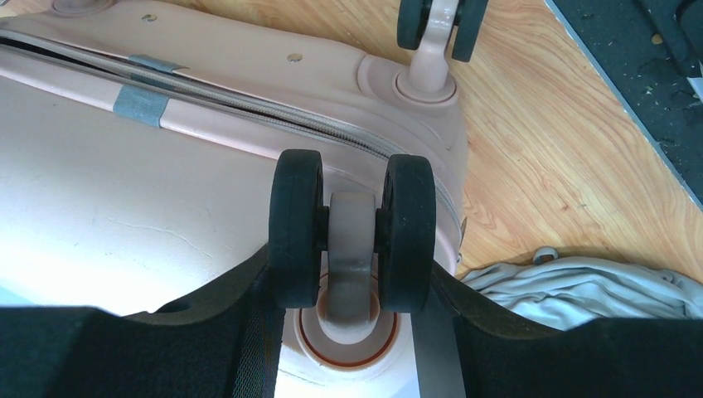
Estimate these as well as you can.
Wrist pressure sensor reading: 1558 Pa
Need depth of the twin wheel at [408, 235] from the camera. I need it in cm. Number only. -> 10.0
i need the depth for the spot at [486, 283]
I need it in cm. Number only. -> 46.3
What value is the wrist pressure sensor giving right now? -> The wrist pressure sensor reads 1558 Pa.
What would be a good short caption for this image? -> Gripper at a pink suitcase's wheel
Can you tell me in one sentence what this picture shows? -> A dark gripper is closing around a caster wheel on a pale pink suitcase that is lying on a wood-look surface.
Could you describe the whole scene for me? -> A pale pink suitcase with a zipper and black twin wheels lies on a light wood-grain surface, with the dark fingers of a gripper around one of its wheels. A bundle of pale grey fabric lies to the right, and part of a dark object shows in the upper right corner.
